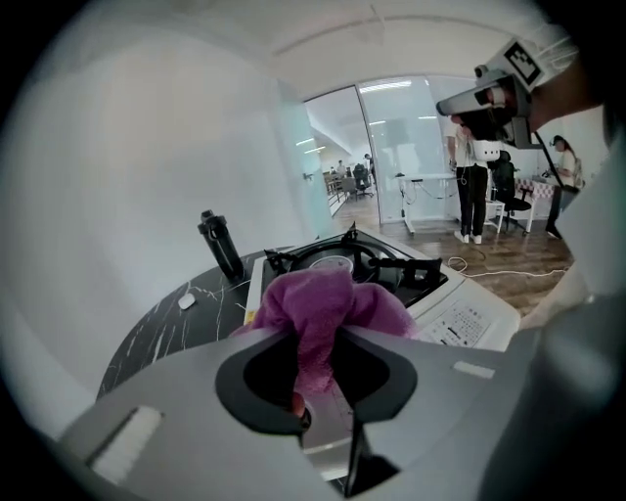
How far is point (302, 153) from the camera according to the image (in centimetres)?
181.3

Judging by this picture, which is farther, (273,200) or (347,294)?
(273,200)

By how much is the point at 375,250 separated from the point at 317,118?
11.687 ft

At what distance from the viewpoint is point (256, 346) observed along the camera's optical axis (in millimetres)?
69

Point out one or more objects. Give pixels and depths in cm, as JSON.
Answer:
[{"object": "slim black bottle", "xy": [222, 248], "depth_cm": 40.8}, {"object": "raised black pan supports", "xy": [405, 265], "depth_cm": 15.2}]

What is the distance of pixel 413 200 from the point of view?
197.1 cm

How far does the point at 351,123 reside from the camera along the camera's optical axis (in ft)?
7.818

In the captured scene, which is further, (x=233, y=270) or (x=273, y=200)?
(x=273, y=200)

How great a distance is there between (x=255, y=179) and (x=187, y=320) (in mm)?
1160

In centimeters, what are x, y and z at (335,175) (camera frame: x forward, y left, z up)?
(359.5, -62.9, 196.8)

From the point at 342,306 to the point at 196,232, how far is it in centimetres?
92.8

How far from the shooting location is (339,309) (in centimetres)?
9.4

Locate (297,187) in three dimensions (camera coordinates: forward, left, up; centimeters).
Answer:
(171.9, 17.4, 77.6)

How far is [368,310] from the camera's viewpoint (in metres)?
0.103

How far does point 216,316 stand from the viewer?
0.922 ft

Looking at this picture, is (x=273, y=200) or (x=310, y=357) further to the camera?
(x=273, y=200)

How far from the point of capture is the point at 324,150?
10.931 ft
